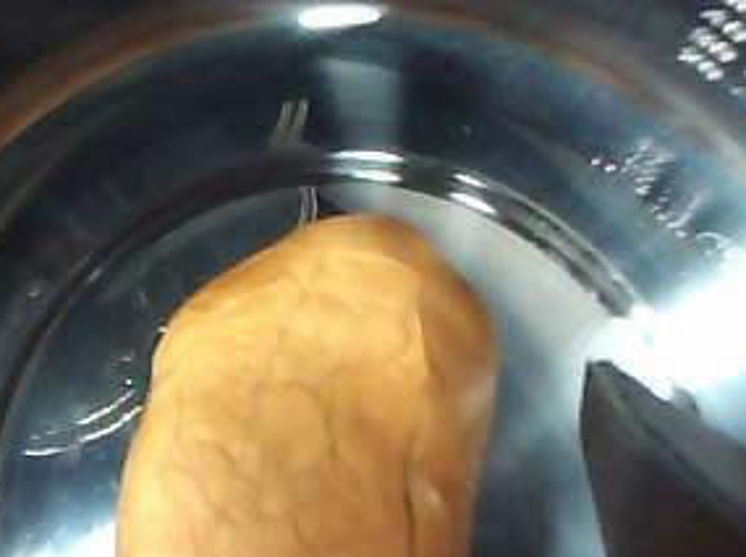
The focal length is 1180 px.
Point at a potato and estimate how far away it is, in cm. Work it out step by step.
Position in the image: (302, 466)
Edges: (125, 464), (468, 523)
Span in the image = √((468 - 125)² + (523 - 464)²) = 348 px
Real span ≈ 4.7 cm
Distance from the camera = focal length · real span / span in the image = 1180 · 4.7 / 348 = 15.9 cm
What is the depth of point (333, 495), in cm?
14.9
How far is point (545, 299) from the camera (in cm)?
21.6
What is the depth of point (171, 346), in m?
0.165
